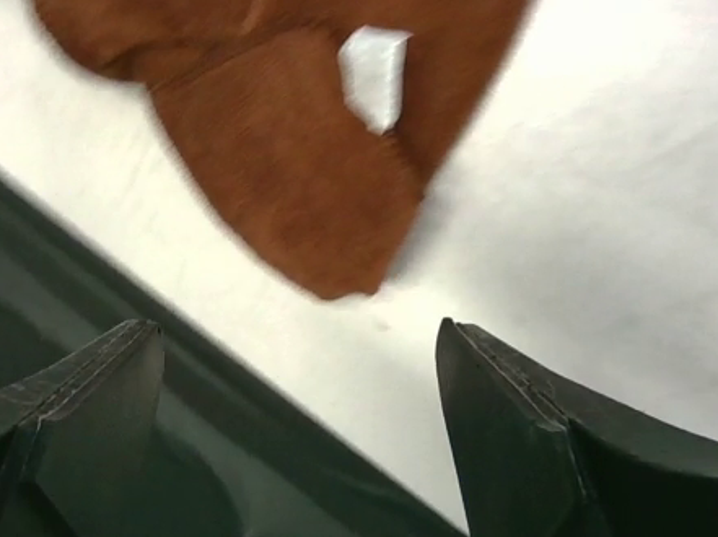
In the gripper's forward direction, the gap from the tips to the white printed care label at 373,52 measures thirteen centimetres.
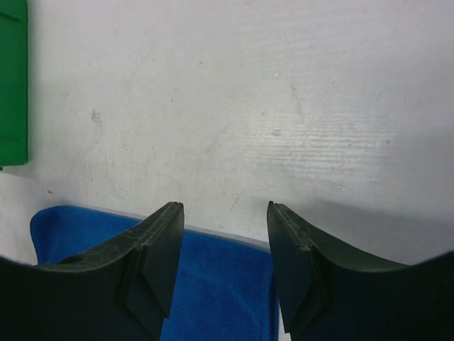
In the gripper's forward direction, the gap from the tips to the green tray at 18,71 measures twenty-four centimetres.
